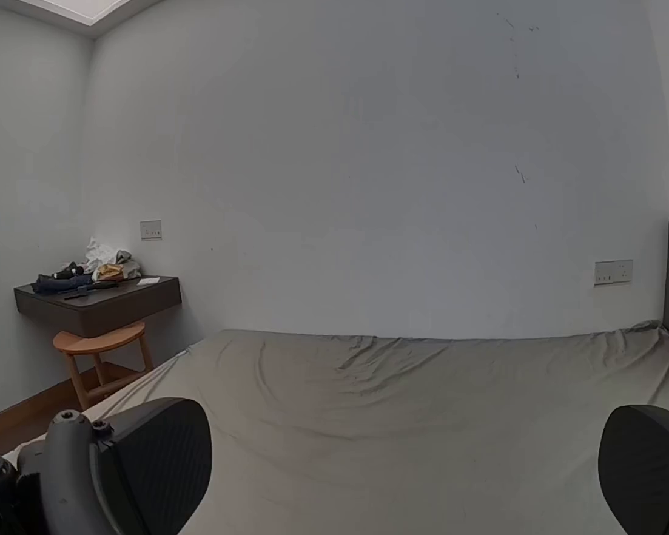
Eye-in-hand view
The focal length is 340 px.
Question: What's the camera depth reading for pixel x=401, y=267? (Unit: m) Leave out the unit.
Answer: 1.330

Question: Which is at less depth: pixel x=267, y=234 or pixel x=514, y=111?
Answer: pixel x=514, y=111

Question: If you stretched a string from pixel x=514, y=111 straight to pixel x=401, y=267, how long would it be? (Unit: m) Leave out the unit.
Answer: 0.752

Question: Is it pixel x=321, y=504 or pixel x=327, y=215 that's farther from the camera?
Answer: pixel x=327, y=215

